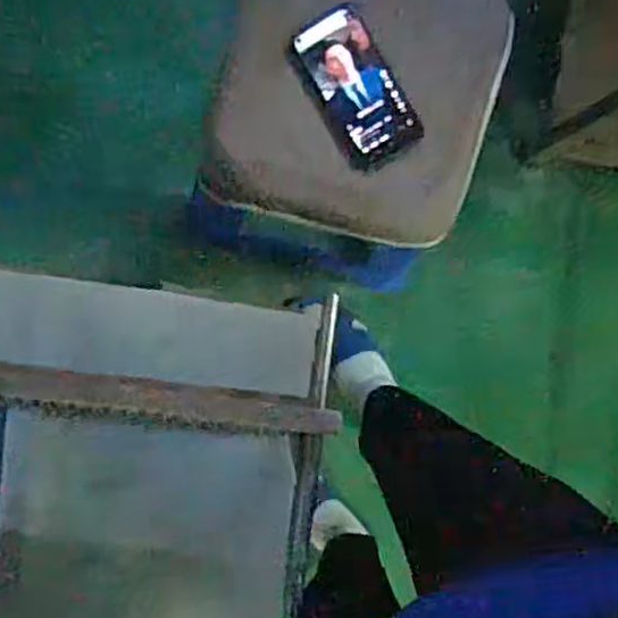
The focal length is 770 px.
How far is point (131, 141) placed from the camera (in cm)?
93.0

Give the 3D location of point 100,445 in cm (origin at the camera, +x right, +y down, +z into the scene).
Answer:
(-22.9, 14.9, 81.0)

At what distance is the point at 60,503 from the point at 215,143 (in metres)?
0.455

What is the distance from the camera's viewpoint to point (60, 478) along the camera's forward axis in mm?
807

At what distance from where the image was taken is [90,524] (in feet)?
2.693

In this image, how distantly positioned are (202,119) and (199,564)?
51.6cm

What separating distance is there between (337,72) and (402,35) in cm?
8.3

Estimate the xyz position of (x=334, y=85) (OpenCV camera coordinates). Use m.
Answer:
(0.024, -0.239, 0.878)

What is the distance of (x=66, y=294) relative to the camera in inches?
35.73

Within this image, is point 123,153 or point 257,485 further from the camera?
point 123,153

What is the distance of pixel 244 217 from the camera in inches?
37.72

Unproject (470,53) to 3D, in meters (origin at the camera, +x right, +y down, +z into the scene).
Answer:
(0.174, -0.276, 0.903)

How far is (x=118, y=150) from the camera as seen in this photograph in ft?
3.054

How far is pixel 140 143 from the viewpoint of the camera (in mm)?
933

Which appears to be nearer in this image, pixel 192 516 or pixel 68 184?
pixel 192 516

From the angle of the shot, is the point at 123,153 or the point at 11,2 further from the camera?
the point at 123,153

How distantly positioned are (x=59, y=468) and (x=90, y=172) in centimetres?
35.8

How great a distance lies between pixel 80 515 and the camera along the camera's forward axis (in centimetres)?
81.7

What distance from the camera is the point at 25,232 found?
911 millimetres

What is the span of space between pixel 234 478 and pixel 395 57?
49.8 centimetres

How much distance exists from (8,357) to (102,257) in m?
0.173
